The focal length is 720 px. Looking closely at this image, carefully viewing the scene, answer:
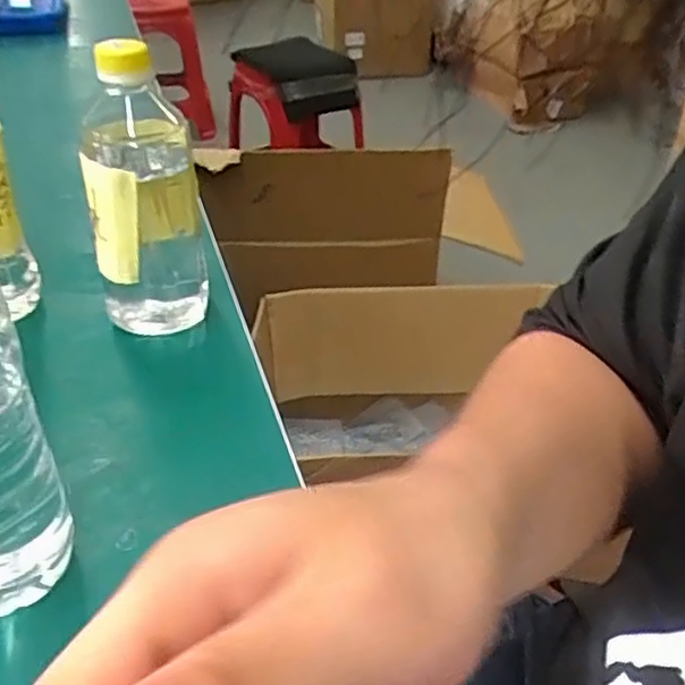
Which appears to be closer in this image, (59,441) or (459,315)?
(59,441)

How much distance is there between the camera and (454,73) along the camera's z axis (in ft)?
9.078

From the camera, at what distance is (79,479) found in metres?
0.386

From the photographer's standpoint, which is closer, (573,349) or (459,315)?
(573,349)

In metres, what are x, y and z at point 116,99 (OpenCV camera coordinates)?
(-0.129, -0.139, 0.412)

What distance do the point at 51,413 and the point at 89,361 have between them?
0.212 feet

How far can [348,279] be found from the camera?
4.202 ft

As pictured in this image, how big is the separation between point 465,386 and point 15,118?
0.750 metres

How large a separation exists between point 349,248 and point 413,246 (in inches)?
4.38

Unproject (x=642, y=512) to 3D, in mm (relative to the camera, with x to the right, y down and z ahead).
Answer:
(125, 71, 301)

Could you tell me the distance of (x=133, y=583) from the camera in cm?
16.1

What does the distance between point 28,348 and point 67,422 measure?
0.085 m

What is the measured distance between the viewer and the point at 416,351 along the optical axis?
115.3 cm

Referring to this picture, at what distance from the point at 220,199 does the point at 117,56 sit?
74.3 cm

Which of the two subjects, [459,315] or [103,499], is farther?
[459,315]

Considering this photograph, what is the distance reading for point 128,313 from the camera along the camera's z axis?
499mm

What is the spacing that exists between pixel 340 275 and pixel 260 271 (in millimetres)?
141

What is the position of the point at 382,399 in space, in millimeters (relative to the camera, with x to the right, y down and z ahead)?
(67, 96, 1209)

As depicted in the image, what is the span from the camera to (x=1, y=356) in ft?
0.977

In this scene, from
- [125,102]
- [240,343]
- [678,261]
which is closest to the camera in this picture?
[678,261]

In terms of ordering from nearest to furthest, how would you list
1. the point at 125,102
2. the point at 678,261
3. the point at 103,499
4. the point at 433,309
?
the point at 678,261 → the point at 103,499 → the point at 125,102 → the point at 433,309

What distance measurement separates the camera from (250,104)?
6.387ft

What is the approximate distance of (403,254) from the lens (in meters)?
1.257
